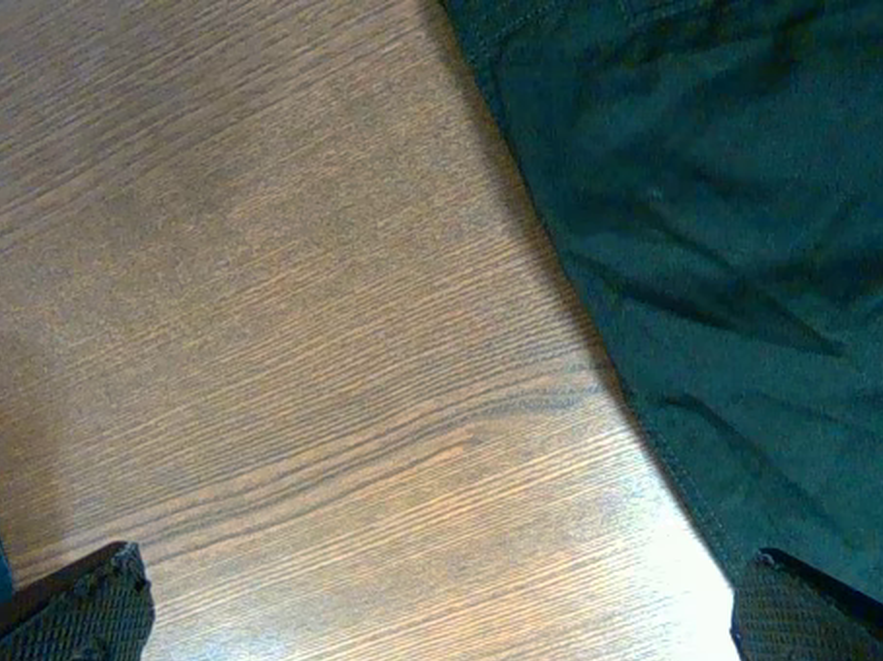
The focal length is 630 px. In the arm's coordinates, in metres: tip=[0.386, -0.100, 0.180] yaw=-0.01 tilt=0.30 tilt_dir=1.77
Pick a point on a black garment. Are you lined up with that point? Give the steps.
Black garment: pixel (794, 154)
Where the gripper would land: (471, 367)
Error right in the picture ≈ 0.126 m
Error up in the picture ≈ 0.089 m
Picture right, in the arm's axes = (cos(yaw), sin(yaw)) = (cos(-0.01), sin(-0.01)) = (1.000, -0.010)
Picture up, in the arm's axes = (-sin(yaw), cos(yaw)) = (0.010, 1.000)
Move = error right * picture right + error up * picture up = 0.126 * (1.000, -0.010) + 0.089 * (0.010, 1.000) = (0.127, 0.088) m
Target = tip + move = (0.386, -0.100) + (0.127, 0.088) = (0.513, -0.012) m
Length of the move = sqrt(0.127^2 + 0.088^2) = 0.155 m
Lined up (within 0.02 m)? 0.155 >= 0.02, so no
